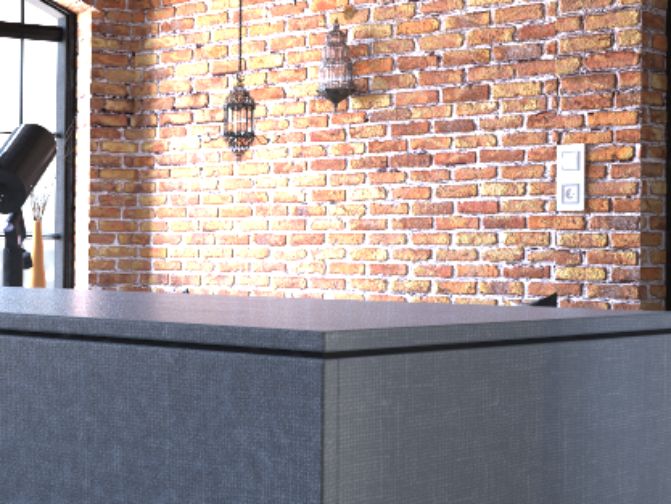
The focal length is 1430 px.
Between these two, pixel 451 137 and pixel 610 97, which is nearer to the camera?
pixel 610 97

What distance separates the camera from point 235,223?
6.80m

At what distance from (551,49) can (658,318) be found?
13.5ft

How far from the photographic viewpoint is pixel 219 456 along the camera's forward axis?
1.27m

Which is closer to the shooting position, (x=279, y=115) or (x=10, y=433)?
(x=10, y=433)

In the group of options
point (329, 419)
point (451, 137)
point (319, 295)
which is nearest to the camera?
point (329, 419)

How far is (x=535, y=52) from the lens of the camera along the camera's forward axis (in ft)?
18.5

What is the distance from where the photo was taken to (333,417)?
46.8 inches

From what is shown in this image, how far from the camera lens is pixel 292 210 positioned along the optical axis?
6.54 metres

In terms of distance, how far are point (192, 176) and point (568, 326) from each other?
5651mm

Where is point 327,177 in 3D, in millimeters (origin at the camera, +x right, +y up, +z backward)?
(-35, 332, -6397)

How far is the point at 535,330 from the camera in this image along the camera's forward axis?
1.40 meters

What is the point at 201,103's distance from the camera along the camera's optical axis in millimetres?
6960

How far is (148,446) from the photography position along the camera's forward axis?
1.33 metres

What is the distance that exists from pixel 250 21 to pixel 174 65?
0.56m

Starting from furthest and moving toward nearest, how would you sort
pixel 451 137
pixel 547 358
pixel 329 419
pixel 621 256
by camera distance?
pixel 451 137 > pixel 621 256 > pixel 547 358 > pixel 329 419

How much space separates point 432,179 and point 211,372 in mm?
4756

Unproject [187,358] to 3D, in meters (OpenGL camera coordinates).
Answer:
(-0.13, -0.10, -1.30)

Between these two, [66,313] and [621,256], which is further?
[621,256]

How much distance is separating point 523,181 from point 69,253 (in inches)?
107

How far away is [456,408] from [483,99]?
4588 millimetres

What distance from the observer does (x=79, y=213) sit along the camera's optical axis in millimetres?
7300

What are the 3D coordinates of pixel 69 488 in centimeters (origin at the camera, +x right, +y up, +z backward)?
(-26, -23, -141)
